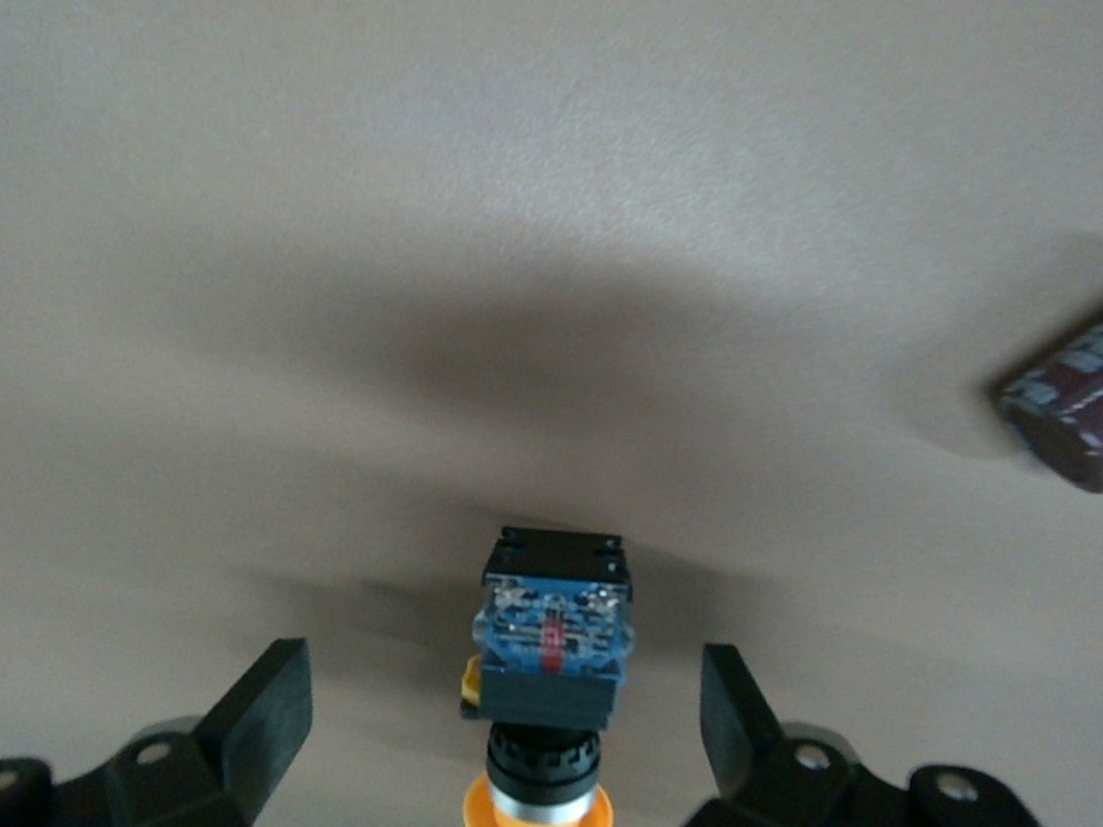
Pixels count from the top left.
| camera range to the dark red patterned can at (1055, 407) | 144 mm |
